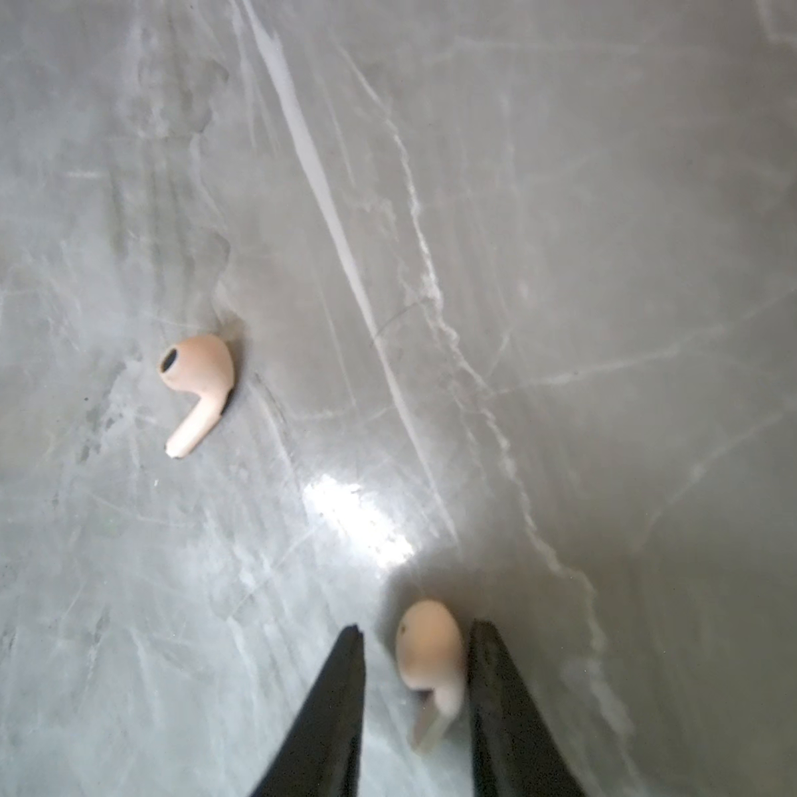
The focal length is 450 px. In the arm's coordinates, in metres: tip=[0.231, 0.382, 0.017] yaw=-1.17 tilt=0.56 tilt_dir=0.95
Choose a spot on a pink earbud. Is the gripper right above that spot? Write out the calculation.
Pink earbud: at (428, 649)
Where the gripper would land: (410, 652)
Gap right in the image ≈ 0.004 m
Gap up in the image ≈ 0.003 m
Image right, in the arm's axes = (cos(yaw), sin(yaw)) = (cos(-1.17), sin(-1.17)) = (0.390, -0.921)
Image up, in the arm's axes = (-sin(yaw), cos(yaw)) = (0.921, 0.390)
Move = gap right * image right + gap up * image up = 0.004 * (0.390, -0.921) + 0.003 * (0.921, 0.390) = (0.004, -0.003) m
Goal = tip + move = (0.231, 0.382) + (0.004, -0.003) = (0.235, 0.379) m
Length of the move = sqrt(0.004^2 + (-0.003)^2) = 0.005 m
Lined up (within 0.02 m)? 0.005 < 0.02, so yes
